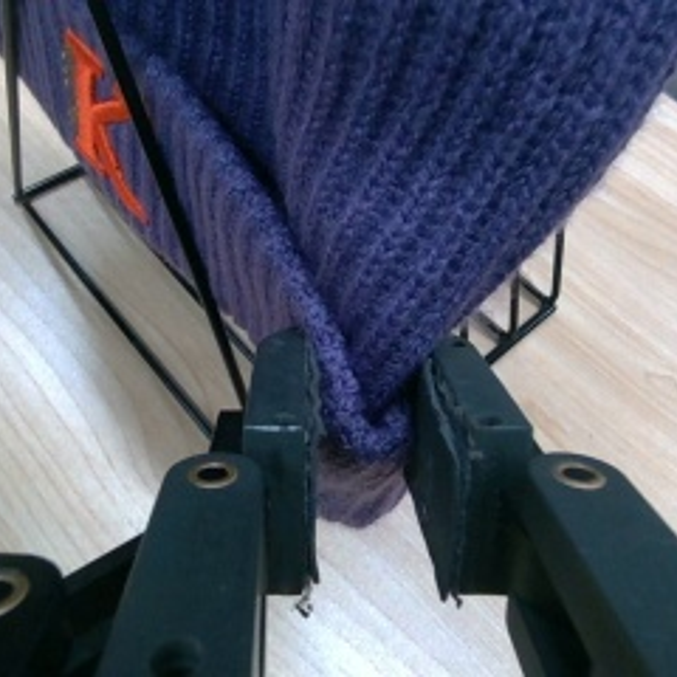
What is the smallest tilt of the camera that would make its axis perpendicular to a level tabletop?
31 degrees
